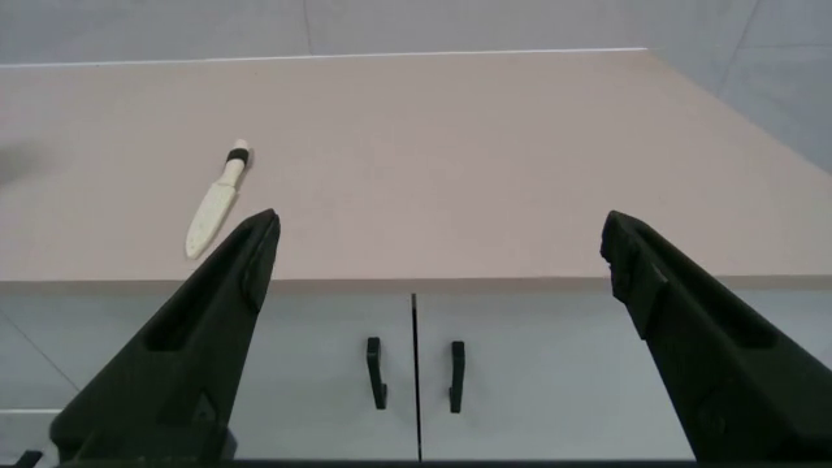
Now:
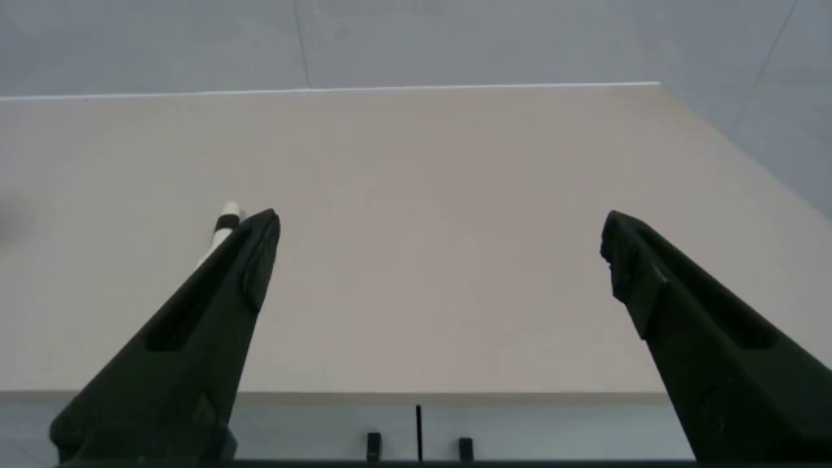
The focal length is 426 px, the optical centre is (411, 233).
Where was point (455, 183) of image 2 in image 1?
[449, 127]
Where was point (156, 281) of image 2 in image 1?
[169, 204]
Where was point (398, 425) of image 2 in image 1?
[395, 329]
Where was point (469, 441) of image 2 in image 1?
[461, 345]
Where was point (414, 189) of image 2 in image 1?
[410, 131]
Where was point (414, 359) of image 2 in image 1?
[409, 256]
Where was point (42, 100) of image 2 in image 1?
[55, 67]
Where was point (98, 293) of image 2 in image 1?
[115, 213]
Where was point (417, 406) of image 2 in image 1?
[412, 294]
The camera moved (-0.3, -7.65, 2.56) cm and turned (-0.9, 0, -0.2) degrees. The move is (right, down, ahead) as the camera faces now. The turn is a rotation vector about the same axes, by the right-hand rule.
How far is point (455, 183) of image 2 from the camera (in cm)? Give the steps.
Same point in image 1: (449, 127)
Lens distortion: small
Without the rotation = (449, 127) rotated by (0.9, 0, 0.2) degrees = (450, 120)
Parallax in y = 120 - 183 = -63 px
Pixels from centre = 120 - 233 = -113 px
Depth = (focal length * move down - pixels from centre * move ahead) / parallax = (426 * (-7.65) - (-113) * 2.56) / (-63) = (-3258.9 - (-289.28)) / (-63) = -2969.62 / (-63) = 47.1 cm
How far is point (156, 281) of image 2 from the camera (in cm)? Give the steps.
Same point in image 1: (169, 204)
Lens distortion: small
Without the rotation = (169, 204) rotated by (0.9, 0, 0.2) degrees = (169, 196)
Parallax in y = 196 - 281 = -85 px
Pixels from centre = 196 - 233 = -37 px
Depth = (focal length * move down - pixels from centre * move ahead) / parallax = (426 * (-7.65) - (-37) * 2.56) / (-85) = (-3258.9 - (-94.72)) / (-85) = -3164.18 / (-85) = 37.2 cm
